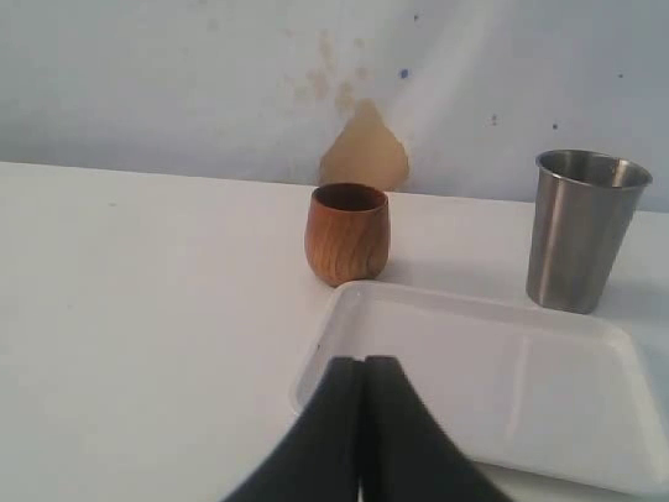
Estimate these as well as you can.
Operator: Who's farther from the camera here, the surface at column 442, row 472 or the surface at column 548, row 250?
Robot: surface at column 548, row 250
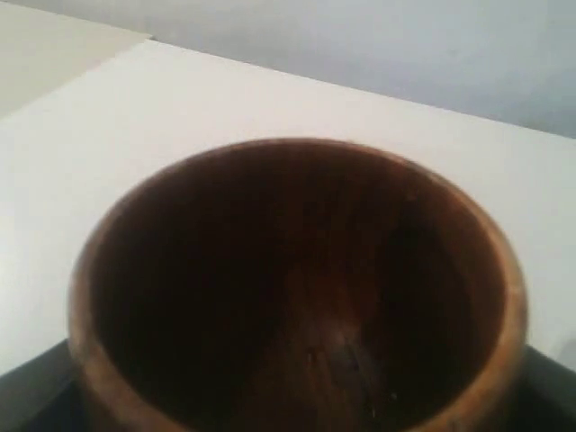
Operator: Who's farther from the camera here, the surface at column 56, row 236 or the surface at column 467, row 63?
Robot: surface at column 467, row 63
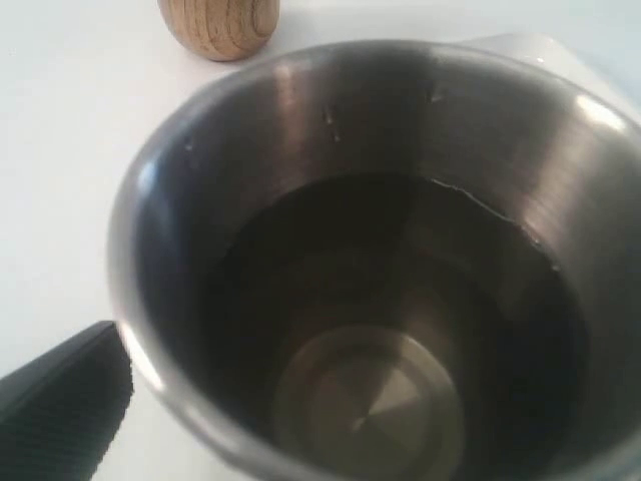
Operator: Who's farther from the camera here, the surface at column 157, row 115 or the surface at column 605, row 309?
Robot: surface at column 157, row 115
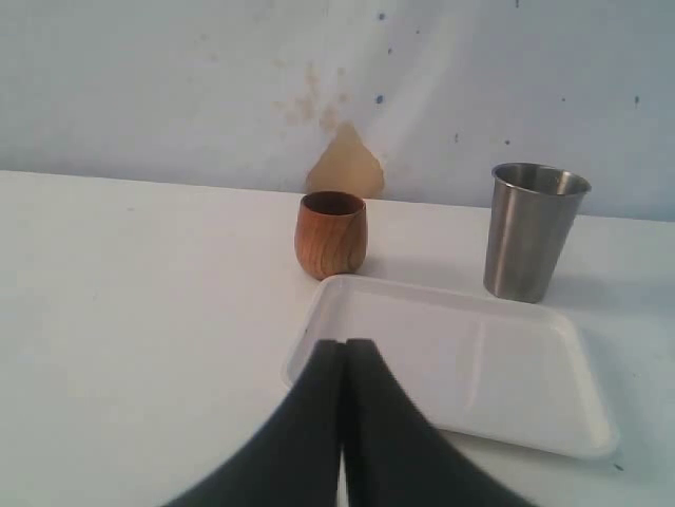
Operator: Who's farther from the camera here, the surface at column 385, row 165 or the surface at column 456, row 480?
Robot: surface at column 385, row 165
